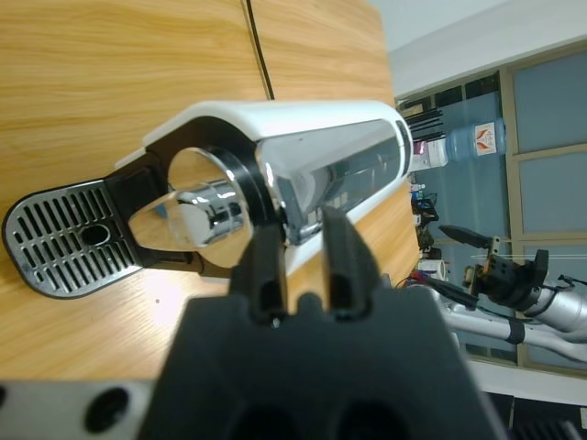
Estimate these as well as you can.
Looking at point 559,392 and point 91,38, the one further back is point 559,392.
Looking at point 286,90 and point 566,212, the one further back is point 566,212.
